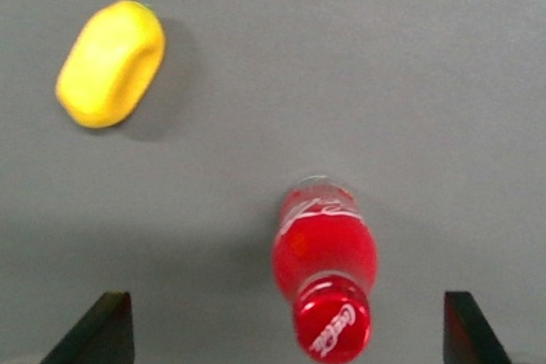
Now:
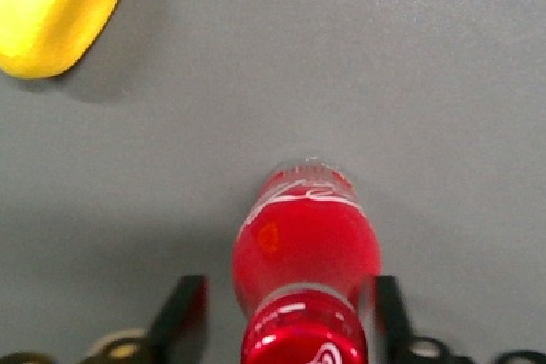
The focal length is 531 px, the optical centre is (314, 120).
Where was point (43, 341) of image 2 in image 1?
hidden
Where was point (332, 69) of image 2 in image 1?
[333, 105]
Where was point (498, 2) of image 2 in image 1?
[462, 45]
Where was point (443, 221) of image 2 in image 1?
[427, 221]
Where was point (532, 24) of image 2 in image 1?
[490, 61]
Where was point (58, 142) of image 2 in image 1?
[117, 174]
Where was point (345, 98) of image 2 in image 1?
[343, 127]
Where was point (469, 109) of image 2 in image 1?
[443, 131]
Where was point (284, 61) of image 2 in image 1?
[294, 100]
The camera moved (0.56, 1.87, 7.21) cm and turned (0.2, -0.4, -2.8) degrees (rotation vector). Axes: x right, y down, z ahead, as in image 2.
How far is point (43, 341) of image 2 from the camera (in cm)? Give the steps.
Match in image 1: hidden, so can't triangulate
Depth ~ 27.9 cm
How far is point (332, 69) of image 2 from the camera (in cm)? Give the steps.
Match in image 1: (333, 105)
Lens distortion: small
With the camera's turn undone = (333, 105) rotated by (-0.2, 0.4, 2.8) degrees = (337, 108)
Disparity in y = 108 - 69 = 39 px
Pixels from centre = 108 - 120 = -12 px
Depth = (focal length * move down - pixels from centre * move ahead) / disparity = (531 * 1.87 - (-12) * 7.21) / 39 = (992.97 - (-86.52)) / 39 = 1079.49 / 39 = 27.7 cm
